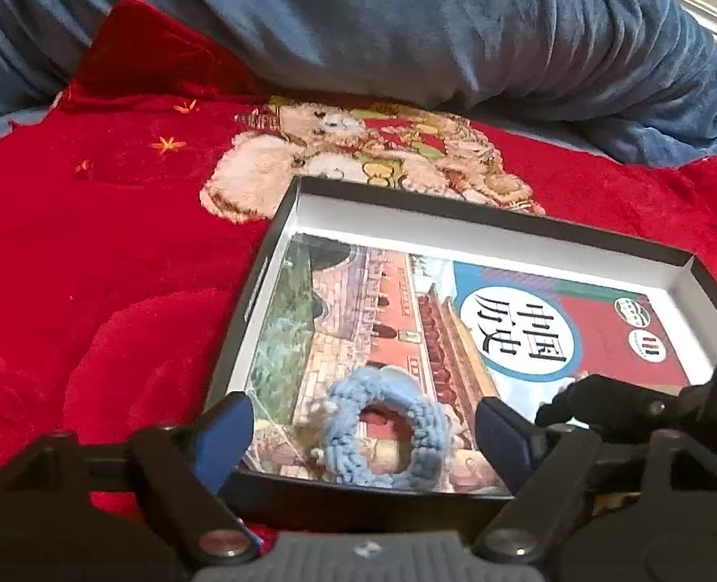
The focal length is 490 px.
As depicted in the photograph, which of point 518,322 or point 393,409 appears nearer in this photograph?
point 393,409

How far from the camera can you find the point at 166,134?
408 millimetres

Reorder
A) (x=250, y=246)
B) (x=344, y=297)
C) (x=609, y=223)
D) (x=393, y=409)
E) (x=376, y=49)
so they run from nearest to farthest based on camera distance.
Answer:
(x=393, y=409) < (x=344, y=297) < (x=250, y=246) < (x=609, y=223) < (x=376, y=49)

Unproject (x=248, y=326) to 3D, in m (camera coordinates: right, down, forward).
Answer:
(-0.052, 0.017, 0.226)

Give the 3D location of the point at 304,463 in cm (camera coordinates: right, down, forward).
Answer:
(-2.2, 7.1, 19.1)

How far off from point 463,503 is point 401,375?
73 millimetres

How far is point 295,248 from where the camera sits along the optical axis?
30.4cm

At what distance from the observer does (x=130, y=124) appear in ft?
1.363

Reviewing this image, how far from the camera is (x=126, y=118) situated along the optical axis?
0.426m

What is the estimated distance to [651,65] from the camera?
21.12 inches

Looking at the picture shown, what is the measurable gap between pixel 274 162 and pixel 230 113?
127mm

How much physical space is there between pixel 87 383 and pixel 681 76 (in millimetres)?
789

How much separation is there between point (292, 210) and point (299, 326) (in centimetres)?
9.1

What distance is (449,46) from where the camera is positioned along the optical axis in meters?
0.489

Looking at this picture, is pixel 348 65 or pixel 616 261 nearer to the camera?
pixel 616 261

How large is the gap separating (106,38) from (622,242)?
0.508 m

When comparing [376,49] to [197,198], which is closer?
[197,198]

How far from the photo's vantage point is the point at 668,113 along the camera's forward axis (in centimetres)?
61.2

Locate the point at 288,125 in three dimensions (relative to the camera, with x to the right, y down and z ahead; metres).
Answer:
(-0.072, -0.167, 0.473)

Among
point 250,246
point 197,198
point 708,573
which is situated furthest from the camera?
point 197,198

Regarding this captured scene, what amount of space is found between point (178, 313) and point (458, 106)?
0.494 metres

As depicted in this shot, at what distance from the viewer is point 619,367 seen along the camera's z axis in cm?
26.5

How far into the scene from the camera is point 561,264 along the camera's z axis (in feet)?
1.086
